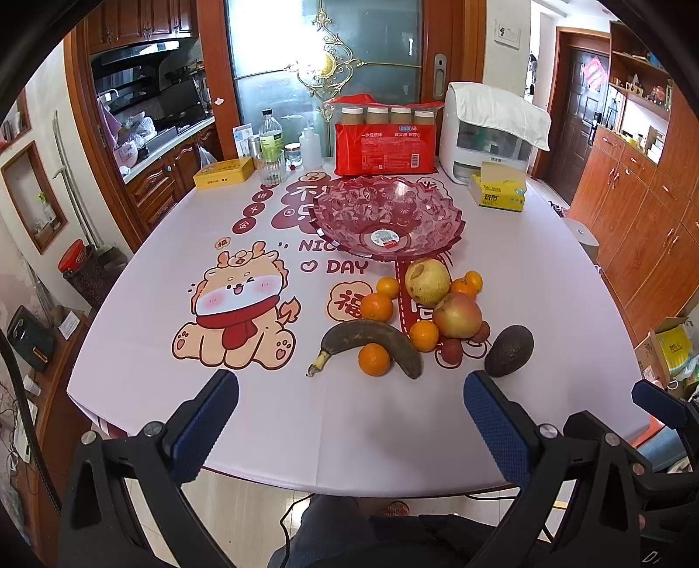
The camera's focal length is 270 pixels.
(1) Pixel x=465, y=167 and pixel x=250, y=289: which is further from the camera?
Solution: Pixel x=465, y=167.
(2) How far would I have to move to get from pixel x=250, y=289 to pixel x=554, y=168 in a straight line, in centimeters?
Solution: 353.2 centimetres.
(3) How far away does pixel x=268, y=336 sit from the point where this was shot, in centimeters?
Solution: 37.5 centimetres.
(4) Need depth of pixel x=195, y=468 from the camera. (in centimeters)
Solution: 6.6 centimetres.
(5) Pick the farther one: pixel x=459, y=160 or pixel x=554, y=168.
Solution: Pixel x=554, y=168.
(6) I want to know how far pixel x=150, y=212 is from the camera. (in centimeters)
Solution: 124.4 centimetres.
